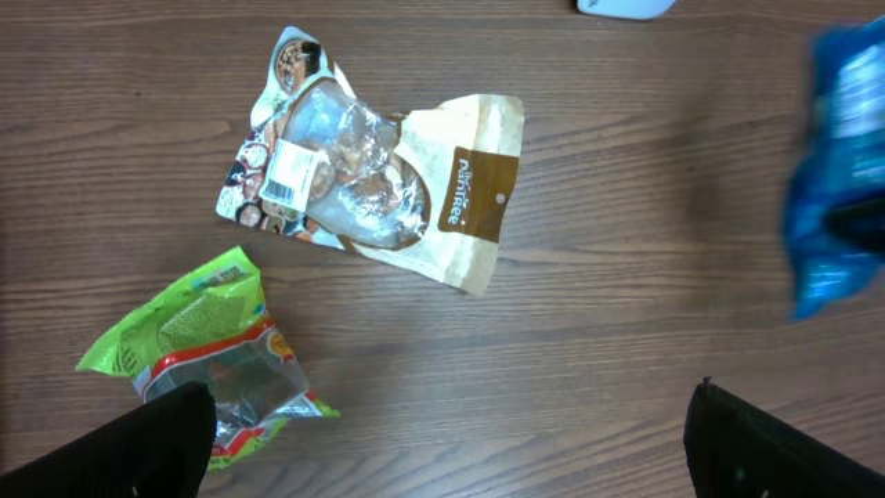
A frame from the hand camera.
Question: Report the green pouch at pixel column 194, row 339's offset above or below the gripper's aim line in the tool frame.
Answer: 117 mm down

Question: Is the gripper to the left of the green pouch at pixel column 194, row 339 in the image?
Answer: no

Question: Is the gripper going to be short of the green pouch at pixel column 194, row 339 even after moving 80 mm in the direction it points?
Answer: yes

